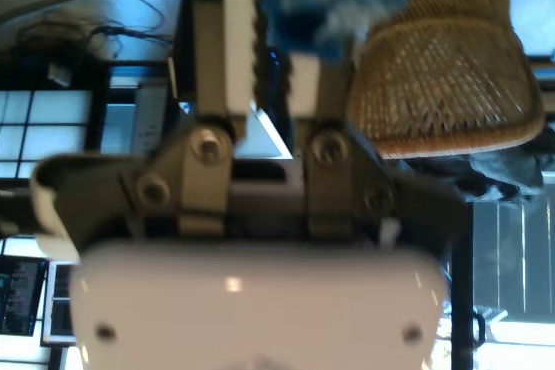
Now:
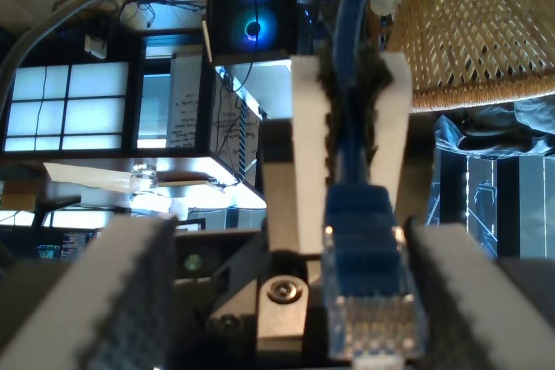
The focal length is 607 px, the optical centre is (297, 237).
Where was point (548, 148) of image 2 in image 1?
[501, 195]
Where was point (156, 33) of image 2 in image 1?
[122, 64]
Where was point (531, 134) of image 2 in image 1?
[485, 181]
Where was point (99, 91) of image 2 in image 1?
[60, 118]
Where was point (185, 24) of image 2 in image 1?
[152, 57]
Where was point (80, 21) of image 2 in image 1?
[45, 48]
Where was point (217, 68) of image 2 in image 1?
[181, 104]
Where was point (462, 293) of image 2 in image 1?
moved
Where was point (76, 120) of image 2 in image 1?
[35, 146]
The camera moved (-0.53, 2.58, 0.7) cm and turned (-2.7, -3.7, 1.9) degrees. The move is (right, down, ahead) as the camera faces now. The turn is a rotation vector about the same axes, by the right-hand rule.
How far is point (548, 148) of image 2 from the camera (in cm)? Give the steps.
In image 1: (501, 195)
Lens distortion: small
Without the rotation = (501, 195) rotated by (2.7, 3.7, -1.9) degrees = (545, 157)
Shift in y = 157 − 148 = 9 px, too small to triangulate
Depth by eye ≈ 201.1 cm
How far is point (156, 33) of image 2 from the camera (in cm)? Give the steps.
In image 1: (122, 64)
Lens distortion: small
Without the rotation = (122, 64) rotated by (2.7, 3.7, -1.9) degrees = (155, 41)
Shift in y = 41 − 33 = 8 px, too small to triangulate
Depth by eye ≈ 252.6 cm
